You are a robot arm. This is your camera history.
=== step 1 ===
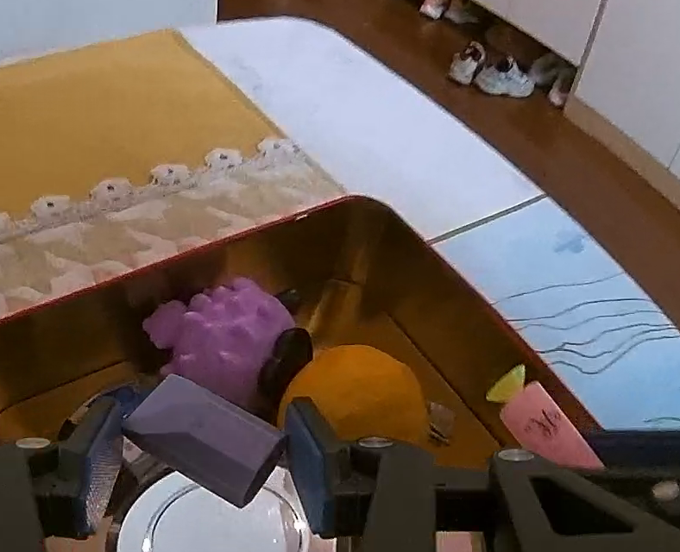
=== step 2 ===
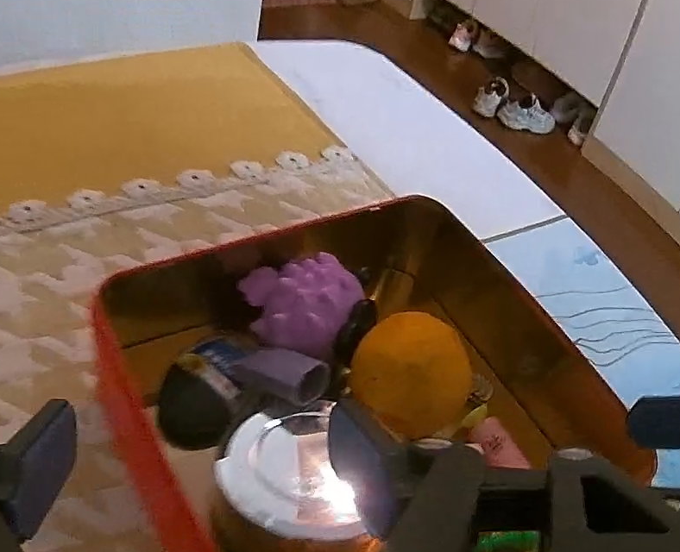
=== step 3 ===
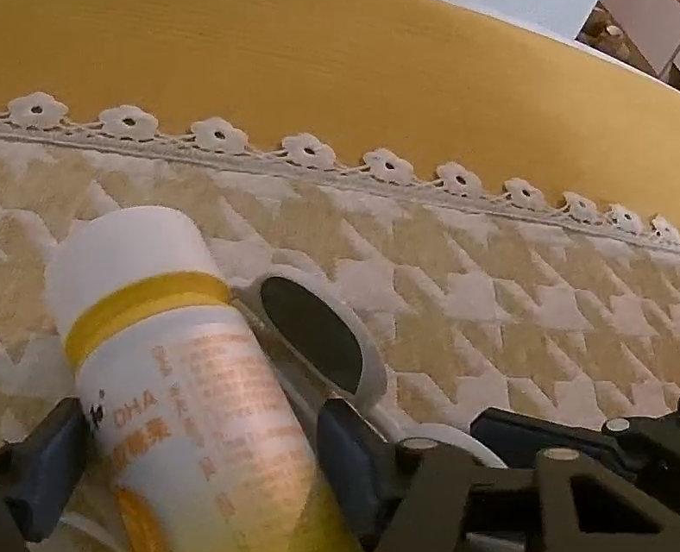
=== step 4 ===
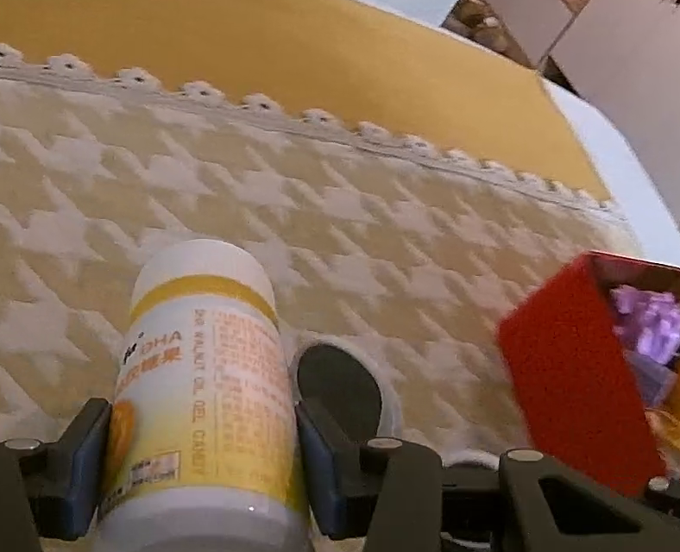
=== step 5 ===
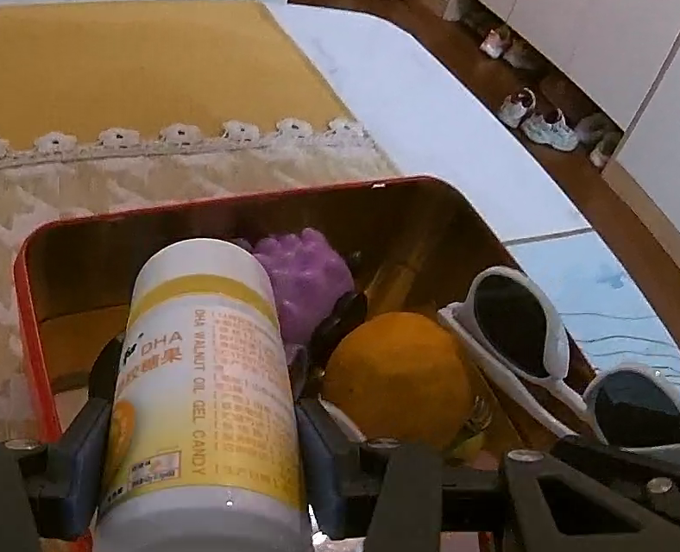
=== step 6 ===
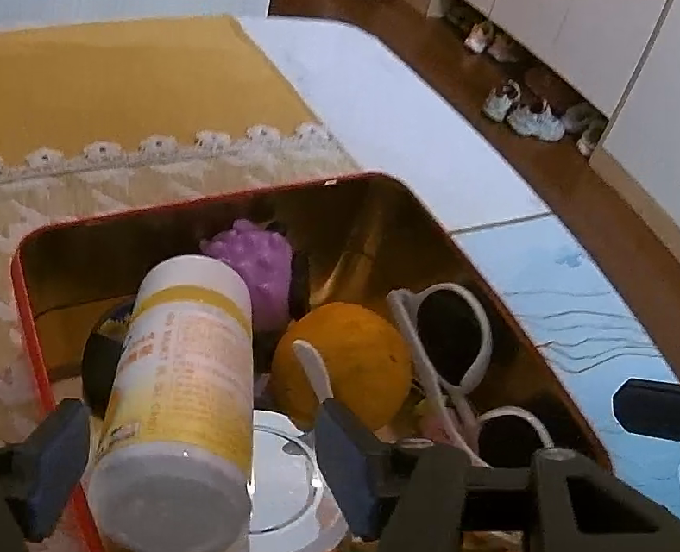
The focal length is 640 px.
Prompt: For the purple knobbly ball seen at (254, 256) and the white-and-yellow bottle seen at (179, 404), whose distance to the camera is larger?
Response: The purple knobbly ball.

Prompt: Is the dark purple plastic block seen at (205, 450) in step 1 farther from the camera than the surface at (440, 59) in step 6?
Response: No.

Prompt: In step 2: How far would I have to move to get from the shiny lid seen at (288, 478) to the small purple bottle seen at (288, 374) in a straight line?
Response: 4 cm.

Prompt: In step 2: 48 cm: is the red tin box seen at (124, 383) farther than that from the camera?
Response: No.

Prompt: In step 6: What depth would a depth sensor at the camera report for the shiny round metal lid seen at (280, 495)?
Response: 20 cm.

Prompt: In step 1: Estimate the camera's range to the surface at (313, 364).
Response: 22 cm.

